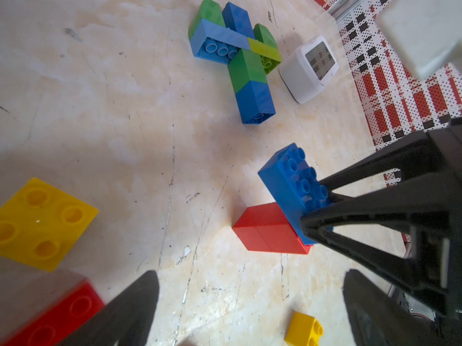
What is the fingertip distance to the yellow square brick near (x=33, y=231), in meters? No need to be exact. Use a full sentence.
The Euclidean distance from the gripper fingertips to the yellow square brick near (x=33, y=231) is 0.10 meters.

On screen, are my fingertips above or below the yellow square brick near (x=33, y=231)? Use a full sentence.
The fingertips appear below the yellow square brick near (x=33, y=231) in the camera image.

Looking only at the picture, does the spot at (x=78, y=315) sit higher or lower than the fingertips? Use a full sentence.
In the picture, the spot at (x=78, y=315) appears lower than the fingertips.

